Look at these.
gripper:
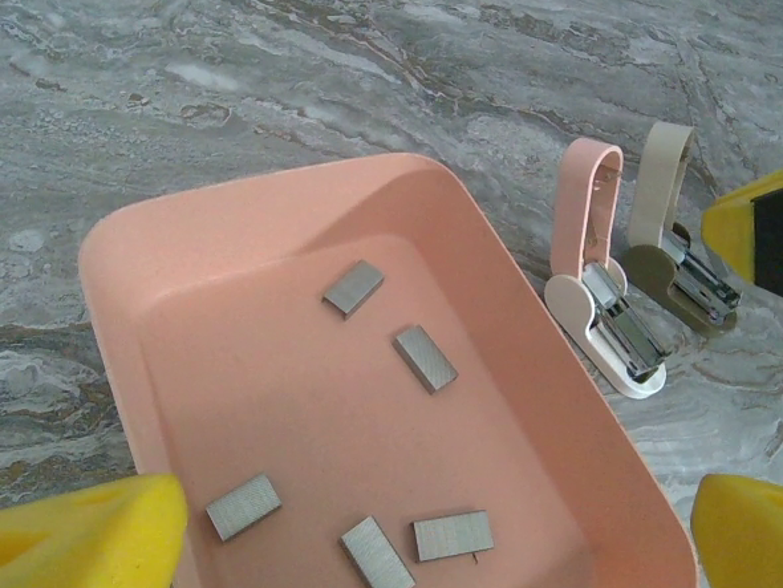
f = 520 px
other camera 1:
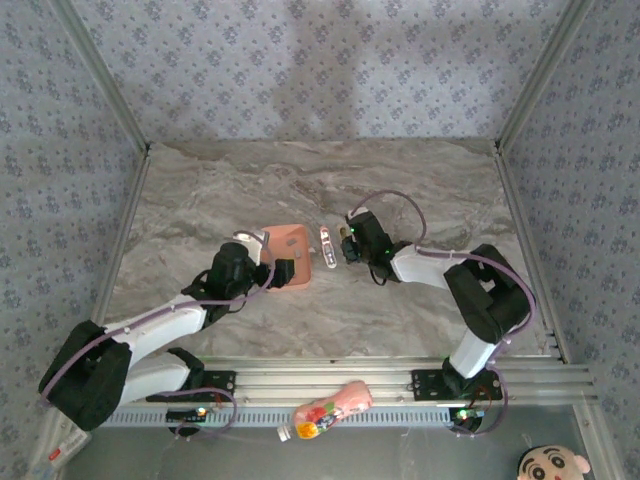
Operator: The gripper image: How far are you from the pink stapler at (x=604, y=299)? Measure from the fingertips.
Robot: approximately 159 mm
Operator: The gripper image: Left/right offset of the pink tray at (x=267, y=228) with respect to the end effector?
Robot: left: 64 mm
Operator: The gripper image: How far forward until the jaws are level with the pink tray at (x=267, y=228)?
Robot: approximately 118 mm
